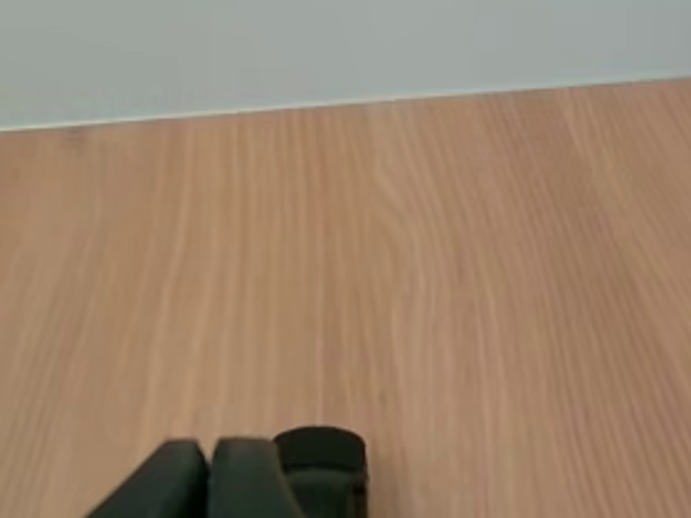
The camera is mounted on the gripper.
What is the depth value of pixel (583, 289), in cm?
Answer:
32.6 cm
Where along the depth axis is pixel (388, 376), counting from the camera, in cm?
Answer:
30.0 cm
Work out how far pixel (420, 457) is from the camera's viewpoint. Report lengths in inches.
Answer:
10.8 in
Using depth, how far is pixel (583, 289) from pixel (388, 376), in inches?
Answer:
3.0 in
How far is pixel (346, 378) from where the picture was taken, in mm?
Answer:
300 mm
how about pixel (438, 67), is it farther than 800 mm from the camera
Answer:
no
